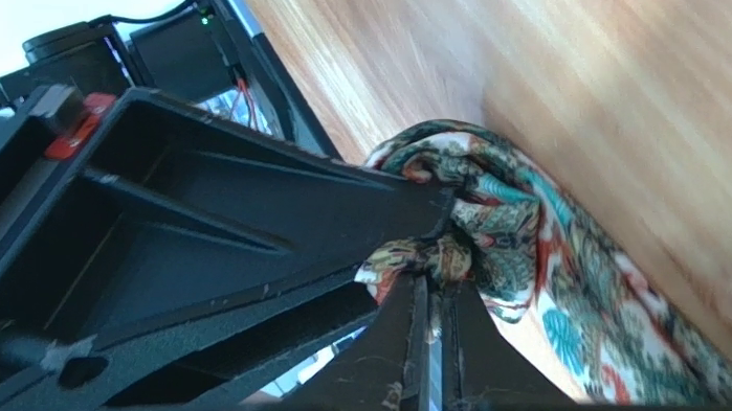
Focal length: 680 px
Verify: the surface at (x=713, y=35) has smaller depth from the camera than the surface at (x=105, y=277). yes
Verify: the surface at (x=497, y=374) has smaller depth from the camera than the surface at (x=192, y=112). yes
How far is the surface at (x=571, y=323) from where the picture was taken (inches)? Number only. 5.6
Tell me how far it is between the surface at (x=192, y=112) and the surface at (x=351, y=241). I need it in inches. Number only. 2.0
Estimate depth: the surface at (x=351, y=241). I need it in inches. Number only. 5.8
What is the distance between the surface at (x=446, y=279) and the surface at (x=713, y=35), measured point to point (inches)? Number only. 3.1
